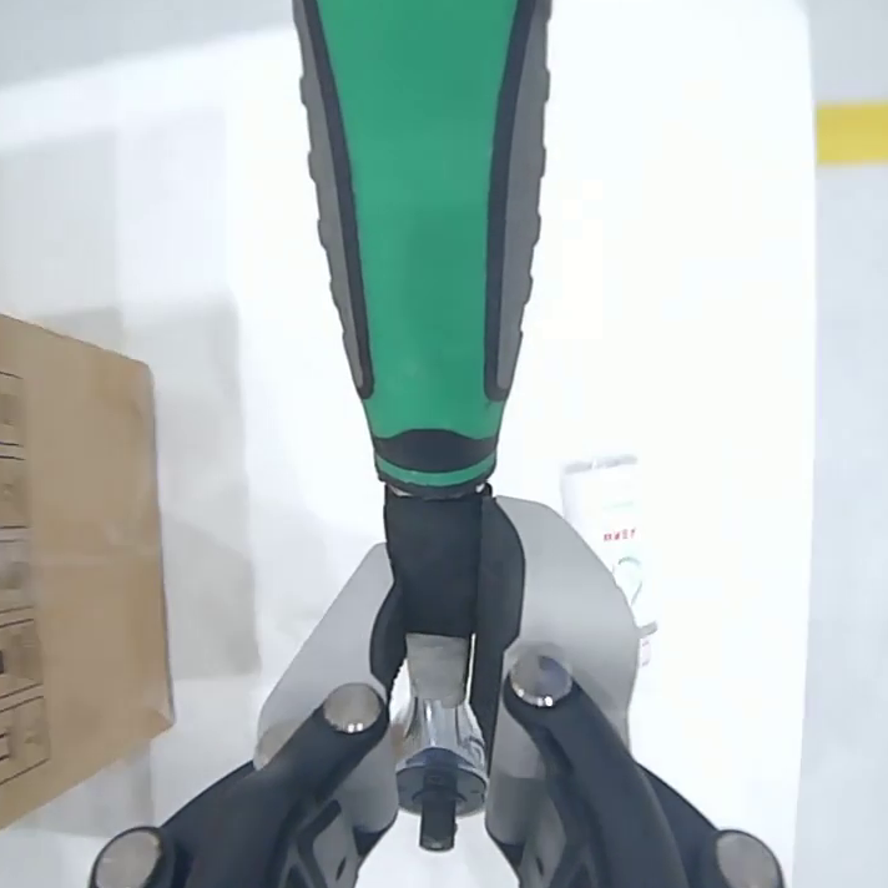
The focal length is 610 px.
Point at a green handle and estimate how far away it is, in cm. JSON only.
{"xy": [418, 4], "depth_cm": 6.0}
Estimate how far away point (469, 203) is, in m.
0.07
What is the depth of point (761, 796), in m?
0.34
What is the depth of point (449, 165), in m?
0.07
